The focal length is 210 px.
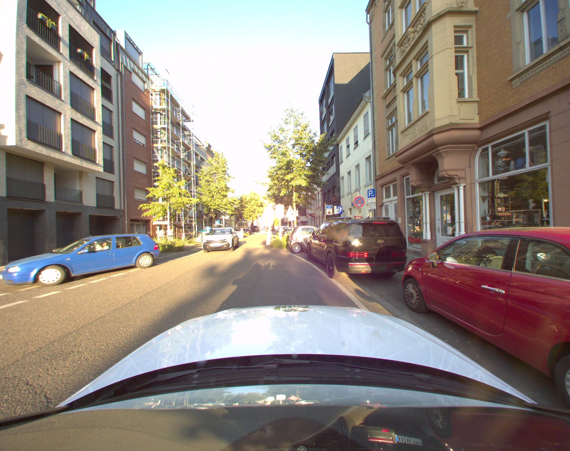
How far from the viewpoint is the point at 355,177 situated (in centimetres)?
1812

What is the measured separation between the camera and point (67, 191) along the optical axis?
14.8m

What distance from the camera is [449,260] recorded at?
303cm

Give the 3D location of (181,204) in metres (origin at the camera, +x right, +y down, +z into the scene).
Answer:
(-7.81, -1.43, 15.45)

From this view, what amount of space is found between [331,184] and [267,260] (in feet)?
59.2

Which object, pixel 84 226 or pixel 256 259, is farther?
pixel 84 226

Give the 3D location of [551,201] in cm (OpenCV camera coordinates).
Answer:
(623, -53, 506)

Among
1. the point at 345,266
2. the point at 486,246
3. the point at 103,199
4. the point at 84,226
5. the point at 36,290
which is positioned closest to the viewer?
the point at 486,246

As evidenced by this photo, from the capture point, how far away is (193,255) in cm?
1204

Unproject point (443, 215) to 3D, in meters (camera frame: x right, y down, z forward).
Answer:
(6.39, -0.35, 8.82)

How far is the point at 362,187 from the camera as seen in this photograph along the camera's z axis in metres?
16.5

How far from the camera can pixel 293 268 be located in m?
7.53

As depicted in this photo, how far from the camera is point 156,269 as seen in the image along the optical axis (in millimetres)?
8151

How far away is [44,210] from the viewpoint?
12498mm

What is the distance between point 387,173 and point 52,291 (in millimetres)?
14668

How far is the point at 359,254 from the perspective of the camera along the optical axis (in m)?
5.30

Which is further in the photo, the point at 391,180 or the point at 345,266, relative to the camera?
the point at 391,180

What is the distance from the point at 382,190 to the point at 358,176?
4.74 metres

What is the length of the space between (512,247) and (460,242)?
1.95 feet

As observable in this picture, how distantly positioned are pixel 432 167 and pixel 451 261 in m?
7.29

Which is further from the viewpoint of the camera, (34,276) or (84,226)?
(84,226)

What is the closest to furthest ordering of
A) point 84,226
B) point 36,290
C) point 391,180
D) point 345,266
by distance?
point 345,266, point 36,290, point 391,180, point 84,226

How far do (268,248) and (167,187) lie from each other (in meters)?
8.48
